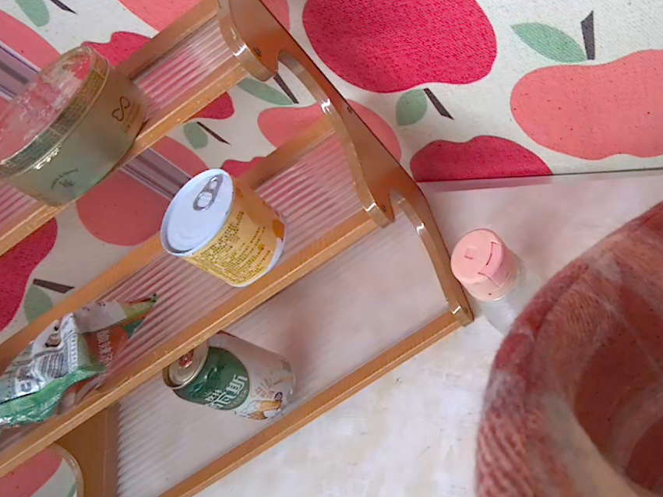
[request] Could you work out the distance between the spot at pixel (605, 118) and the spot at pixel (326, 495)?
(1) 92.3 cm (2) 44.6 cm (3) 21.5 cm (4) 10.4 cm
[reply] (2)
[request] how far is it the spot at pixel (104, 207) to the spot at pixel (635, 108)
(1) 73.1 cm (2) 118.7 cm
[reply] (1)
[request] Depth-wise, which is further back, the spot at pixel (635, 108) or the spot at pixel (521, 483)?
(1) the spot at pixel (635, 108) (2) the spot at pixel (521, 483)
[reply] (1)
[request] Identify the one closer to the camera: the spot at pixel (326, 495) or the spot at pixel (167, 458).
(1) the spot at pixel (326, 495) (2) the spot at pixel (167, 458)
[reply] (1)
[request] I'm checking: the spot at pixel (104, 207) further than 200 cm from the camera?
(1) Yes (2) No
[reply] (2)
[request] How far apart, point to point, are the spot at pixel (167, 458) and the spot at pixel (521, 483)?
(1) 131.1 cm (2) 46.8 cm (3) 93.0 cm (4) 66.0 cm
[reply] (4)
[request] How far does the camera sit from the spot at pixel (605, 118)?
(1) 31.9 cm (2) 46.0 cm
[reply] (2)
[request] does the spot at pixel (291, 206) exceed 40 cm in distance from the camera
(1) Yes (2) No
[reply] (1)
